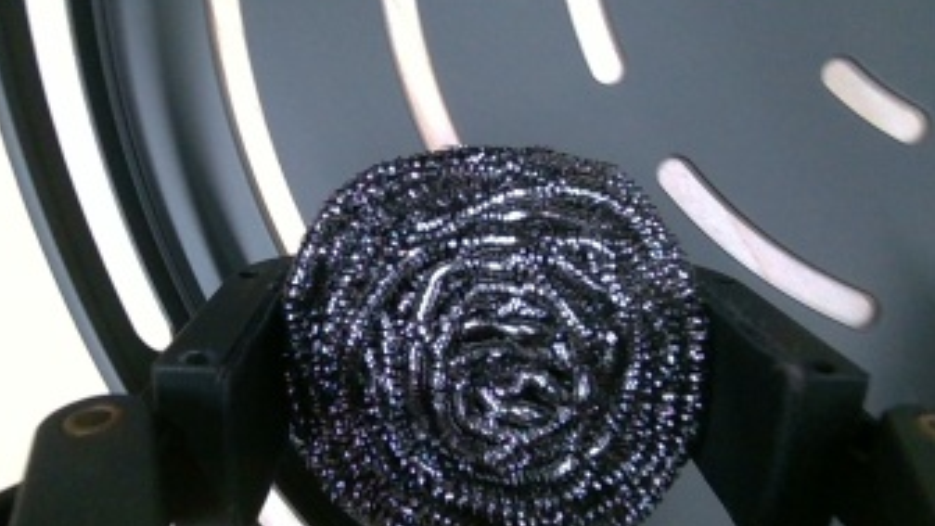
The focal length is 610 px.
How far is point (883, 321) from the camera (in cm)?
13.3
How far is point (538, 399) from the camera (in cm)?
6.6
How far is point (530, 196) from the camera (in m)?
0.068
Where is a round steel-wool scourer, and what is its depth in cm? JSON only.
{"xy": [496, 324], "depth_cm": 6.5}
